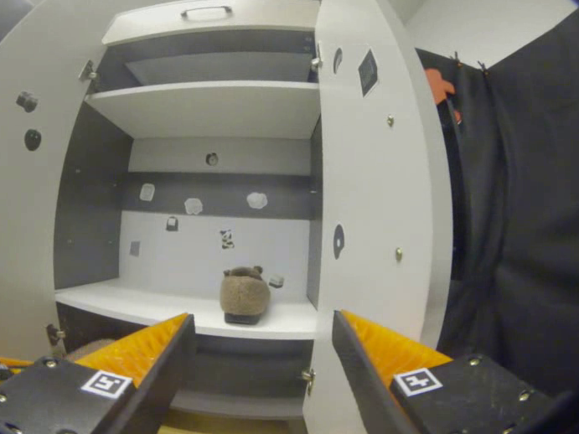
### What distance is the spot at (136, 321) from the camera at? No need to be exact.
35 cm from the camera.

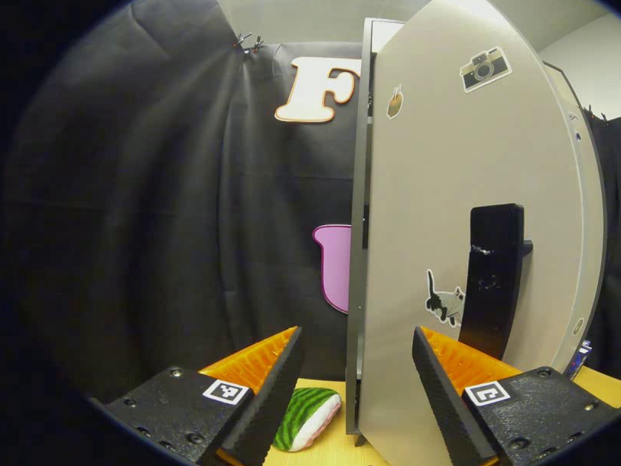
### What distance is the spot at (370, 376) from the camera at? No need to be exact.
27 cm from the camera.

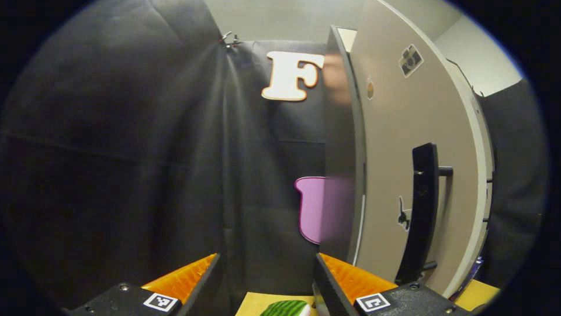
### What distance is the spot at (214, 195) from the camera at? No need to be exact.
56 cm from the camera.

